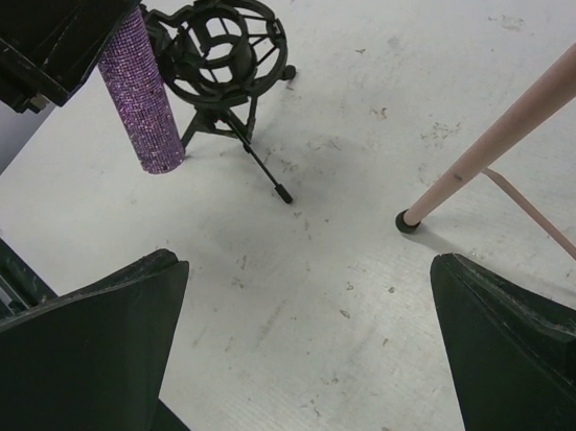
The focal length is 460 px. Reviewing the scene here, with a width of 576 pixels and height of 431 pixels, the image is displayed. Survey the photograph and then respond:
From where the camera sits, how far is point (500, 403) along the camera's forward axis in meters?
0.096

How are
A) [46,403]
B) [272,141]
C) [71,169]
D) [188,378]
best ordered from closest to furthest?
[46,403] < [188,378] < [272,141] < [71,169]

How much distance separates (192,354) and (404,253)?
220 mm

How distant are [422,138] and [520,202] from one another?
4.39 inches

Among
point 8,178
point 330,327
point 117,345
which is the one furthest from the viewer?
point 8,178

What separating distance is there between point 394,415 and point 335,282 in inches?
4.69

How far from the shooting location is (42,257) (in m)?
0.591

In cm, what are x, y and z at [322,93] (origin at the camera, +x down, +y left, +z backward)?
(-13.8, -4.0, -50.7)

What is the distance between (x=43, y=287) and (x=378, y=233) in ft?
1.369

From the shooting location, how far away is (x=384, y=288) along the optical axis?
1.262 feet

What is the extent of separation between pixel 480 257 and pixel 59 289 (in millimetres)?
471

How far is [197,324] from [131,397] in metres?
0.350

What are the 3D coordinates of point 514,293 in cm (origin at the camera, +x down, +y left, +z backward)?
(1.8, -5.1, -10.0)

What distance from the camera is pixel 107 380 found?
0.098 meters

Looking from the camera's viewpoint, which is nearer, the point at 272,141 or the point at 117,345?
the point at 117,345

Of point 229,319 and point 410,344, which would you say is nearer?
point 410,344

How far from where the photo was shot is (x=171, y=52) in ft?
1.157

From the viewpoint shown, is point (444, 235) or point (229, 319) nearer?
point (444, 235)

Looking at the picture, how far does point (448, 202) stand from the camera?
1.283ft

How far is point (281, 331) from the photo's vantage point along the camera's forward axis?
0.408 m

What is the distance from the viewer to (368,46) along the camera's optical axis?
0.508m

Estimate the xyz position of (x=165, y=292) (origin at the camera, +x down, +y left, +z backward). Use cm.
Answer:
(2.2, 3.5, -13.3)

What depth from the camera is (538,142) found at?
0.378 metres
